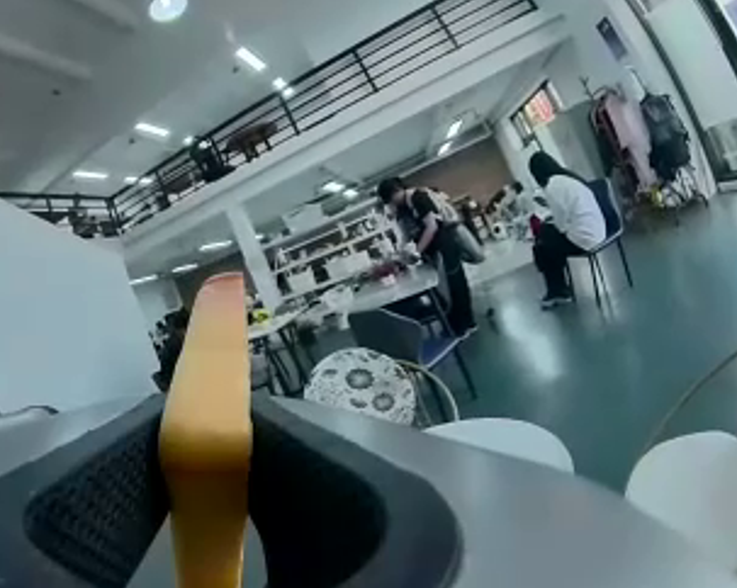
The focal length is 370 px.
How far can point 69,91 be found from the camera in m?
4.299

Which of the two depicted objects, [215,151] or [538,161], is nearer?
[538,161]

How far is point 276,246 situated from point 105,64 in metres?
4.603

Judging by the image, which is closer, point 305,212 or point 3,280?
point 3,280

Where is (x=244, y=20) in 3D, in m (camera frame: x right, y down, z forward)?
(-1.583, -4.200, 4.462)

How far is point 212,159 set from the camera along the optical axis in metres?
5.088

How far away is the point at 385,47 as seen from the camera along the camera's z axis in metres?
4.595

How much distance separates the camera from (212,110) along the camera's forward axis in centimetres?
645.7

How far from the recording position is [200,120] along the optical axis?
6.552 metres

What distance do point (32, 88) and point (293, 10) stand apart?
4694 millimetres

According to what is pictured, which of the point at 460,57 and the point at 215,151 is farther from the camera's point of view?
the point at 215,151

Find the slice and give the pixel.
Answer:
(210, 438)

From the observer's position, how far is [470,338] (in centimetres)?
342.4

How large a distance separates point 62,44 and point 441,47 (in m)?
5.838

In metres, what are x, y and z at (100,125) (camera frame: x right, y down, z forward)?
(-4.713, -3.057, 4.953)

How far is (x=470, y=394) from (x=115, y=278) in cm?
368.1

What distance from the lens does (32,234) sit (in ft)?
7.945

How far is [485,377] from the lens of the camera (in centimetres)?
264.5
